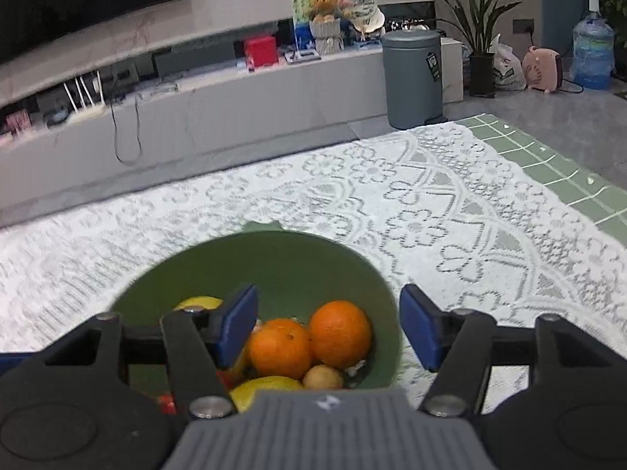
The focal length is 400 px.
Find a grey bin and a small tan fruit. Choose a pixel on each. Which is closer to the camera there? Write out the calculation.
Grey bin: at (410, 52), depth ~ 148.3 cm
Small tan fruit: at (322, 375), depth ~ 24.2 cm
Compare the depths: 24.2 < 148.3
Answer: small tan fruit
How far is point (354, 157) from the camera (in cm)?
56.3
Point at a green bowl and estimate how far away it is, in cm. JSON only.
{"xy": [298, 272], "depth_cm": 29.0}
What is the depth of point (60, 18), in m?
1.393
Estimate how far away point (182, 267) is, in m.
0.283
